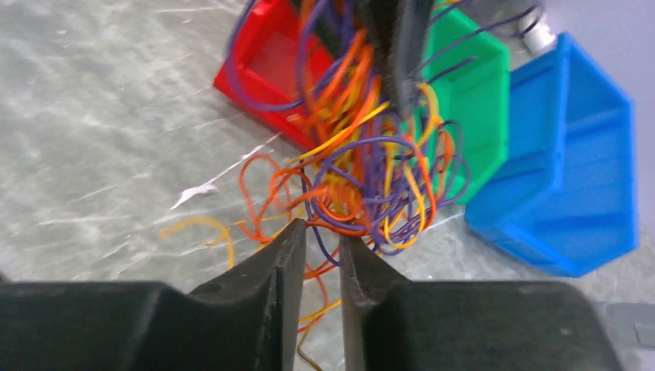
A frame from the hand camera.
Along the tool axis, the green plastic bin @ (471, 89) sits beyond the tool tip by 26.1 centimeters.
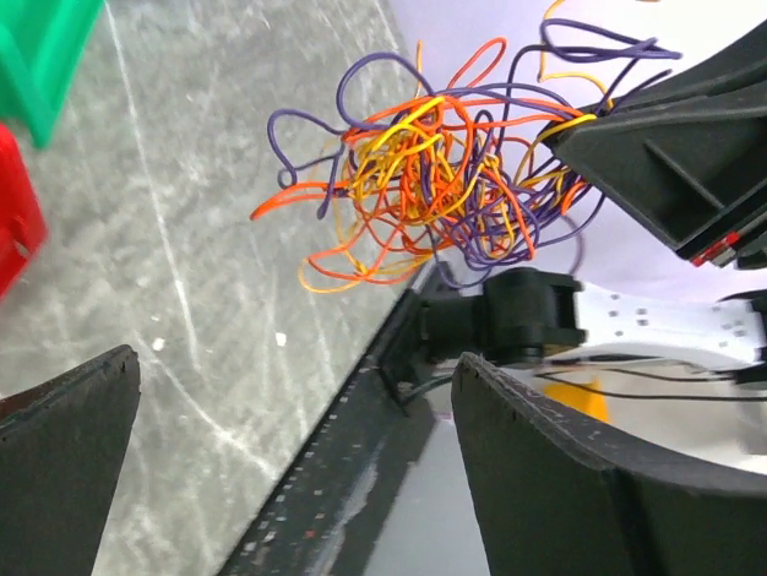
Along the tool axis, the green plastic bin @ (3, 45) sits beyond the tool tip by 11.2 centimeters.
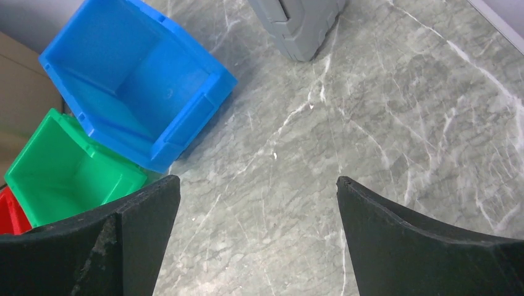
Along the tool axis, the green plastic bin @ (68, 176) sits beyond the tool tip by 16.0 centimeters.
